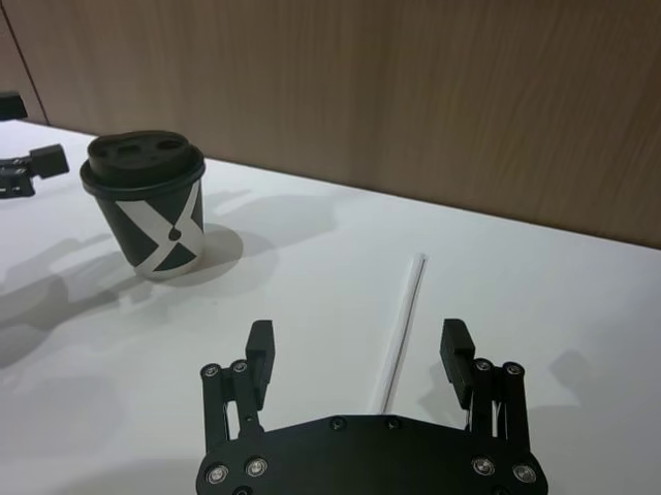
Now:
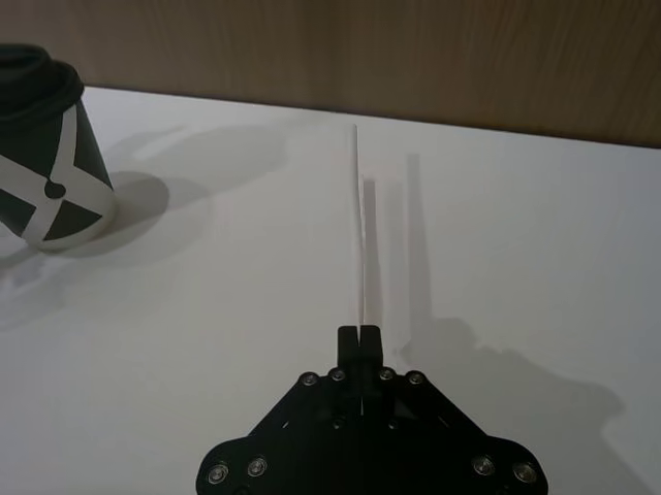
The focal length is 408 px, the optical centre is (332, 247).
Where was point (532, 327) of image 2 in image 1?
hidden
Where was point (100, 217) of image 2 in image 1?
[195, 256]
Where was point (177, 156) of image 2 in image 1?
[247, 215]
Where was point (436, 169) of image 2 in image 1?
[450, 244]
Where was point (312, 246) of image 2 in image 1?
[354, 294]
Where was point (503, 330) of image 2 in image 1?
hidden
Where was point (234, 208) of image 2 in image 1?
[295, 260]
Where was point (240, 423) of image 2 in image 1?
hidden
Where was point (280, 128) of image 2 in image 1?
[328, 200]
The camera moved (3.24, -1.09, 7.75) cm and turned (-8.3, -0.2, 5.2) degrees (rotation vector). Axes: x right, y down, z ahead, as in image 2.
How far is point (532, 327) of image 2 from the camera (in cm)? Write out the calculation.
Same point in image 1: hidden, so can't triangulate
Depth by eye ≈ 21.0 cm
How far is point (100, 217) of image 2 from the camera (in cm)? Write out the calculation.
Same point in image 1: (195, 256)
Lens distortion: small
Corrected for the turn = (195, 256) rotated by (8.3, 0.2, -5.2) degrees = (195, 209)
Parallax in x = 195 − 100 = 95 px
Pixels from centre = 195 − 332 = -137 px
Depth = (focal length × move right − pixels from centre × move ahead) ÷ parallax = (408 × 3.24 − (-137) × 7.75) ÷ 95 = (1321.92 − (-1061.75)) ÷ 95 = 2383.67 ÷ 95 = 25.1 cm
